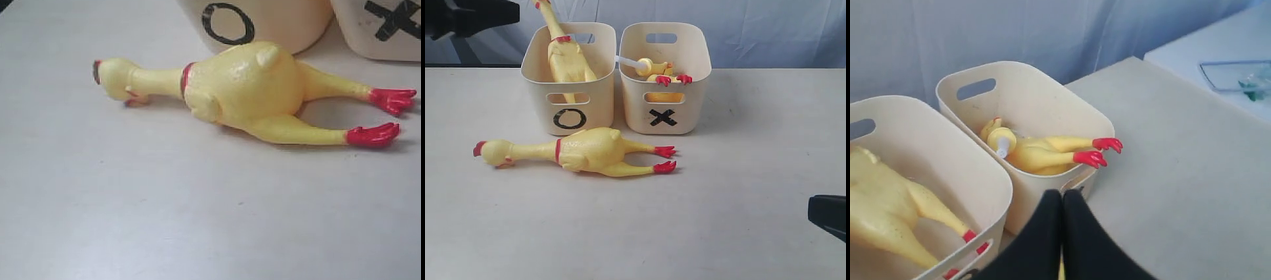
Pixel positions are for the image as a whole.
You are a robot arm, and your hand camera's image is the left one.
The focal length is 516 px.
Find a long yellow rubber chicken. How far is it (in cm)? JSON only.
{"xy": [248, 89], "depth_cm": 46.0}
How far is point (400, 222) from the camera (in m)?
0.395
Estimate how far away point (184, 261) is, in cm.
44.8
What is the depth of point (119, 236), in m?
0.496
